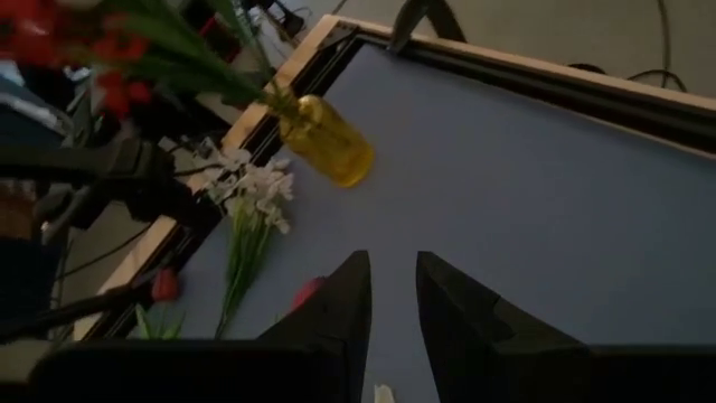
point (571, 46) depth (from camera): 134.4 cm
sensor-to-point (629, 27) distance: 125.0 cm
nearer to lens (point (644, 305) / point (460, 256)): point (644, 305)
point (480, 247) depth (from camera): 30.7 cm
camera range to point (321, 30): 64.2 cm
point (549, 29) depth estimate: 143.5 cm
